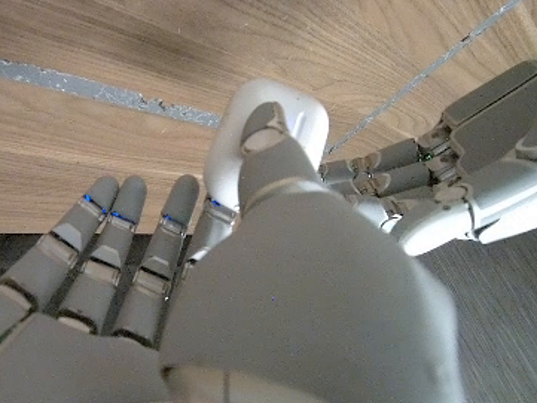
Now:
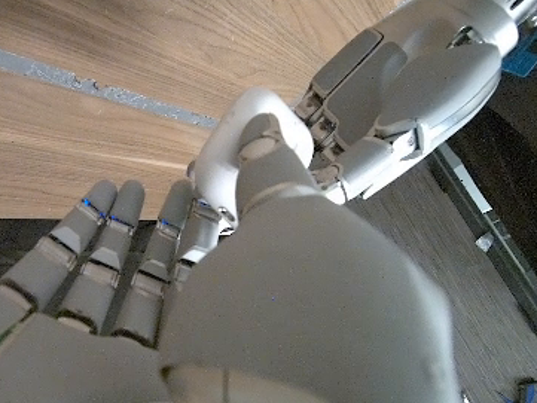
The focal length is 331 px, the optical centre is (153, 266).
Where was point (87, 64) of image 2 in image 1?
[154, 84]
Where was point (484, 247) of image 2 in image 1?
out of view
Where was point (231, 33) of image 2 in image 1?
[309, 43]
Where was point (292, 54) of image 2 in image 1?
[377, 61]
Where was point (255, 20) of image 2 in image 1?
[338, 27]
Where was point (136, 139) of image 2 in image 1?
[197, 155]
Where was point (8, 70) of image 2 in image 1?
[77, 94]
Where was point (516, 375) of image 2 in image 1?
out of view
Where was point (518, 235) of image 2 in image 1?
out of view
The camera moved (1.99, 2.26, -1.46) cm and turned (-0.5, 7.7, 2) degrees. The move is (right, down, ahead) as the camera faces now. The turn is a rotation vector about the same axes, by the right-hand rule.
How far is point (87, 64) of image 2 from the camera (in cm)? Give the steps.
Match in image 1: (154, 84)
Lens distortion: small, but non-square pixels can throw off triangulation
Depth by eye ≈ 35.1 cm
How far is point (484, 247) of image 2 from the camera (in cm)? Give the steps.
Match in image 1: out of view, so can't triangulate
Depth by eye ≈ 132.7 cm
